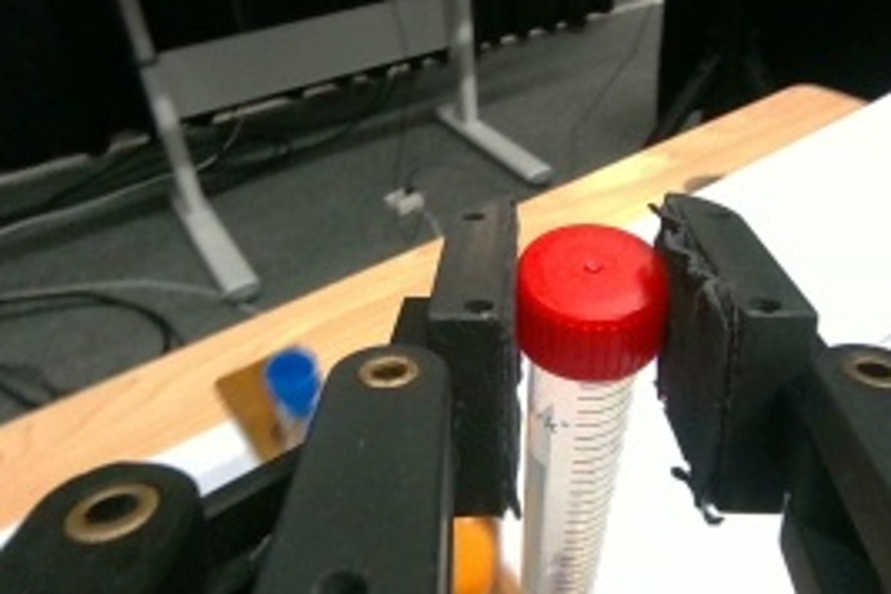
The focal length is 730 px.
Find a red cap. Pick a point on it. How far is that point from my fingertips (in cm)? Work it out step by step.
Where the fingertips would meet: pixel (582, 282), depth ≈ 11.4 cm
Red cap: pixel (592, 285), depth ≈ 9.0 cm
Ahead = object depth − fingertip depth = 9.0 − 11.4 = -2.4 cm
Right of the fingertips ≈ -0.1 cm
Down from the fingertips ≈ -0.1 cm
Straight-line distance = √(ahead² + right² + down²) = √((-2.4)² + (-0.1)² + (-0.1)²) = 2.4 cm
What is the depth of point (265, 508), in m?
0.068
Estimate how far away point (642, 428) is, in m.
0.366
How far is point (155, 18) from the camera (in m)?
1.770
